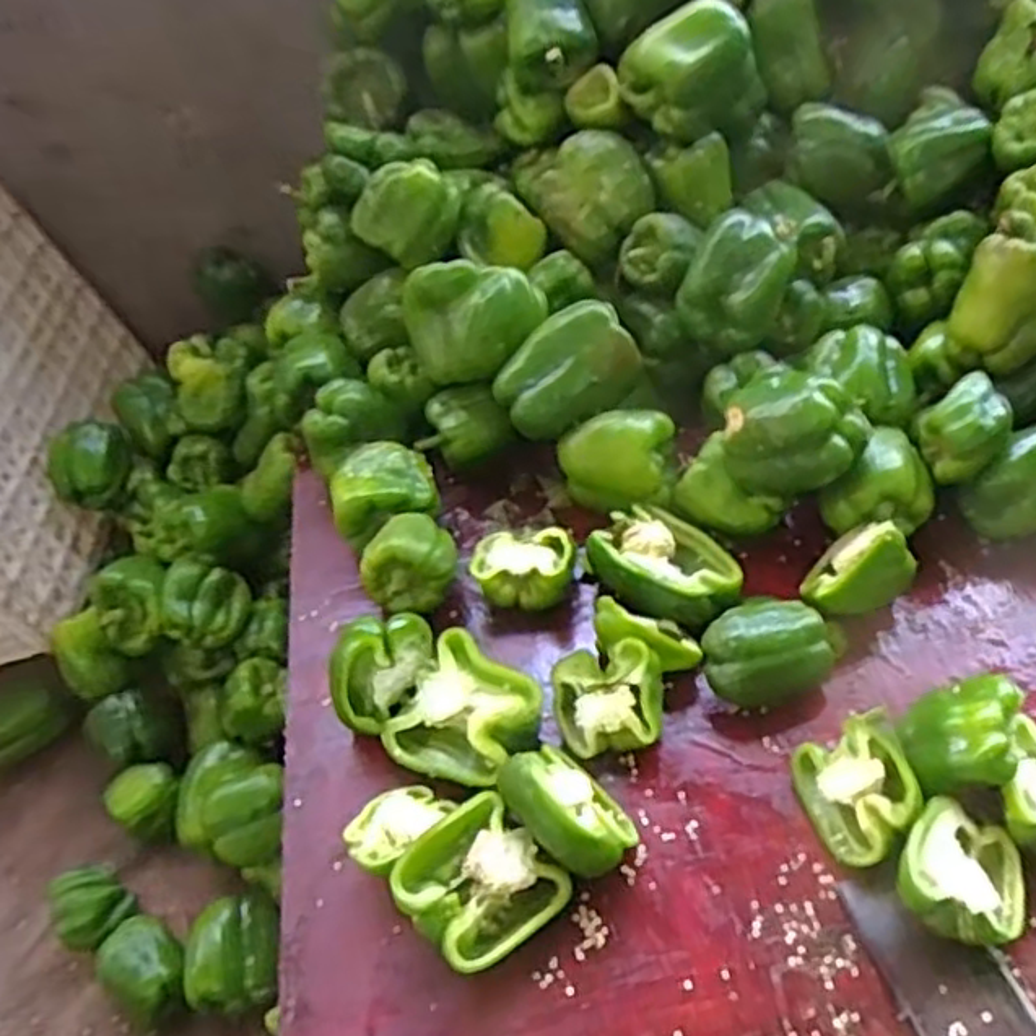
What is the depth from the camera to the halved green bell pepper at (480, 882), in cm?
53.7
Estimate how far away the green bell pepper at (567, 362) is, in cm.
74.1
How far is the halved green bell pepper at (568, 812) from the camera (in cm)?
56.2
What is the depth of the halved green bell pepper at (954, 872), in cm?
52.4
